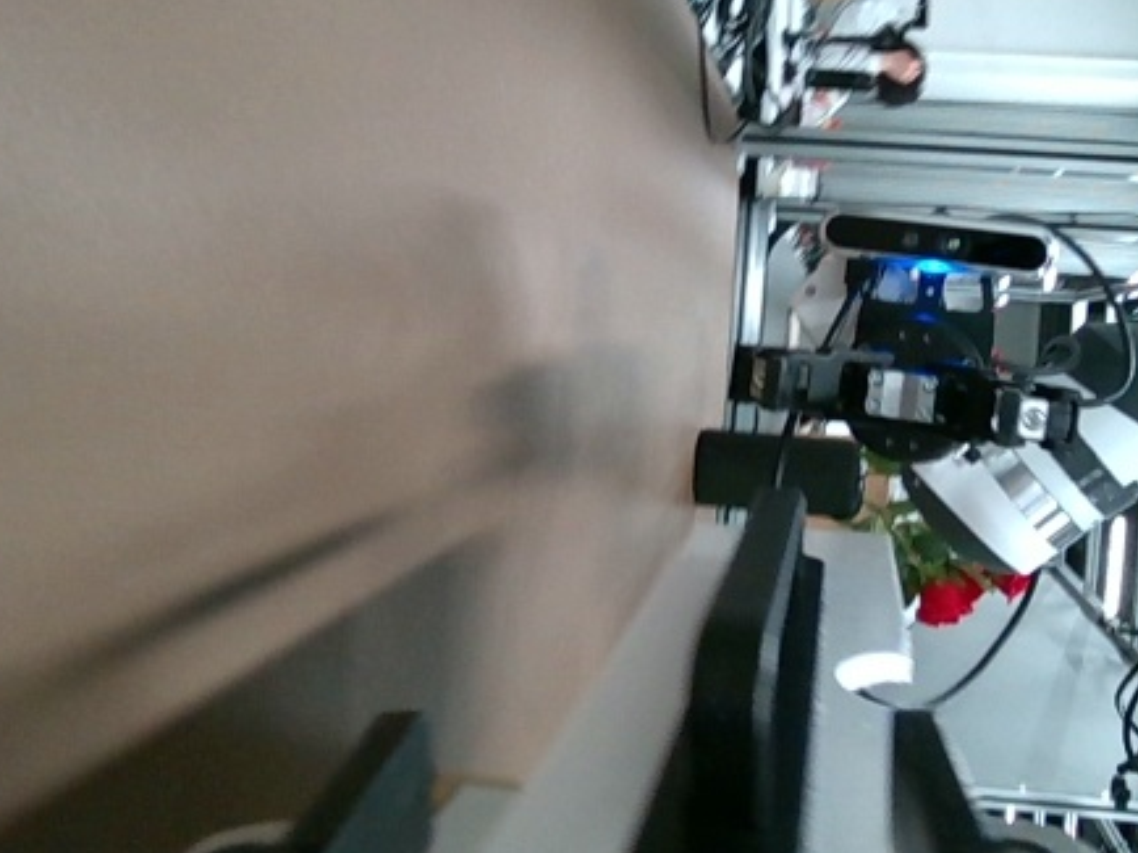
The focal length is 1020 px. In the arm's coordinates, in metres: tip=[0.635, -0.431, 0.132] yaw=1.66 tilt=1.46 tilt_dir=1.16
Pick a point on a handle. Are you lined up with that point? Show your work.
Handle: pixel (751, 712)
Where the gripper would land, going straight down: (660, 750)
Gap right in the picture ≈ -0.004 m
Gap up in the picture ≈ 0.015 m
Picture right, in the arm's axes = (cos(yaw), sin(yaw)) = (cos(1.66), sin(1.66)) = (-0.089, 0.996)
Picture up, in the arm's axes = (-sin(yaw), cos(yaw)) = (-0.996, -0.089)
Move = gap right × picture right + gap up × picture up = -0.004 × (-0.089, 0.996) + 0.015 × (-0.996, -0.089) = (-0.015, -0.005) m
Goal = tip + move = (0.635, -0.431) + (-0.015, -0.005) = (0.620, -0.436) m
Distance to move = √((-0.015)² + (-0.005)²) = 0.016 m
Lined up (within 0.02 m)? 0.016 < 0.02, so yes
